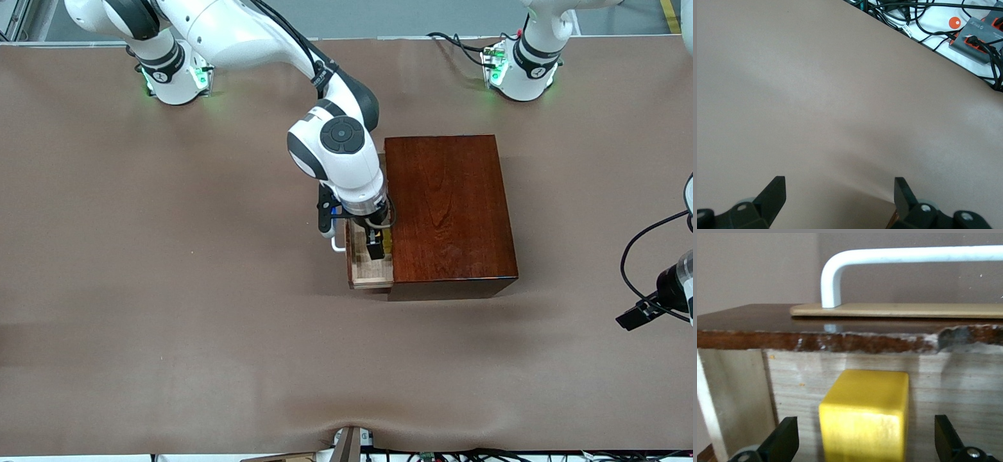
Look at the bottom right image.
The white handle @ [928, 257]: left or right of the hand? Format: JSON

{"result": "right"}

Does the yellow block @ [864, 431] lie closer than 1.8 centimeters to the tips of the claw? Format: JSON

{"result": false}

